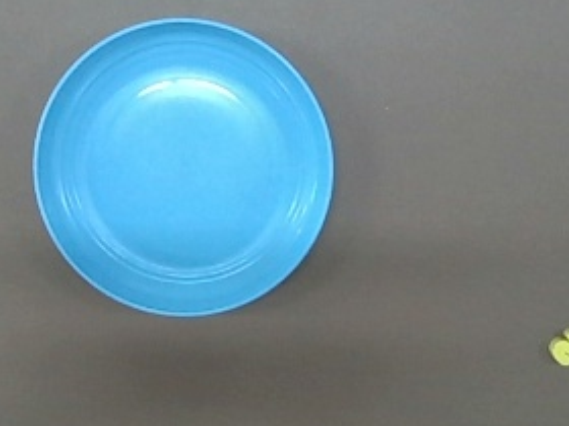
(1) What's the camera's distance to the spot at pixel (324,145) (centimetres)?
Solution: 52.0 cm.
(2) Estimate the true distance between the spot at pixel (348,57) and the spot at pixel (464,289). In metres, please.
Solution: 0.181 m.
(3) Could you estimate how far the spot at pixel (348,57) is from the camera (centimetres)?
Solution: 53.5 cm.
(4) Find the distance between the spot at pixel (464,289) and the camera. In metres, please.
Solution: 0.566 m.
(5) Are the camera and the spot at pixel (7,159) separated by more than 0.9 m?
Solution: No.
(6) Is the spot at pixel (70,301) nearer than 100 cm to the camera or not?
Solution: Yes.
